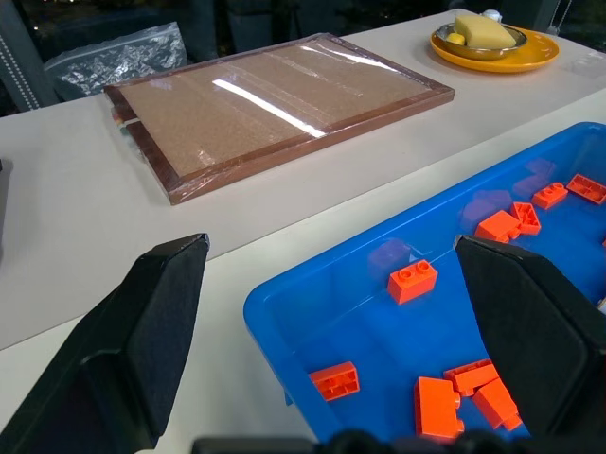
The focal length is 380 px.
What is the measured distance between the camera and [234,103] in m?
0.437

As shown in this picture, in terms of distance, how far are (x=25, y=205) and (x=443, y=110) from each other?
1.490 ft

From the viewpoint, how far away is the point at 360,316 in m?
0.249

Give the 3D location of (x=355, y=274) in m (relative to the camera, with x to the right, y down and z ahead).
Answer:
(0.032, 0.029, 0.232)

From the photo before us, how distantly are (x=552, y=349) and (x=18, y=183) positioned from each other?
1.450 ft

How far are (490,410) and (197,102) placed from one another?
41.1 cm

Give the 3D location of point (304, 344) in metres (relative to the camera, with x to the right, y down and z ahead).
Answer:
(0.001, 0.073, 0.232)

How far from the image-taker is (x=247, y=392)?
0.670 feet

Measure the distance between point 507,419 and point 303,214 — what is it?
7.83 inches

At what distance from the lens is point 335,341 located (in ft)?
0.771

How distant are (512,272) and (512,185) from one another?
0.808 ft

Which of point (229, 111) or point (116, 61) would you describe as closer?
point (229, 111)

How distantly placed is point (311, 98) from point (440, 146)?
15.9cm

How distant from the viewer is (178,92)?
1.512ft

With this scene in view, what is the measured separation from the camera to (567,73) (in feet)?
1.735

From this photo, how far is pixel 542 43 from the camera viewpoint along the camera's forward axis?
56.1cm

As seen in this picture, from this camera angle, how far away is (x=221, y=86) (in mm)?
471

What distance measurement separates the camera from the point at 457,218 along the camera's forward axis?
26.6 centimetres

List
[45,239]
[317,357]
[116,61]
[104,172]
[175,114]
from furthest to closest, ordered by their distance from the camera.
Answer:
[116,61], [175,114], [104,172], [45,239], [317,357]

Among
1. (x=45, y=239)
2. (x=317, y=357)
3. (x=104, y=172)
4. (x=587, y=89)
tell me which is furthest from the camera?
(x=587, y=89)

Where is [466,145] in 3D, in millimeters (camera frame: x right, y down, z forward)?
(170, -86, 389)

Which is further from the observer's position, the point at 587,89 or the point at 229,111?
the point at 587,89

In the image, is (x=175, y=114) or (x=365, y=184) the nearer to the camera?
(x=365, y=184)
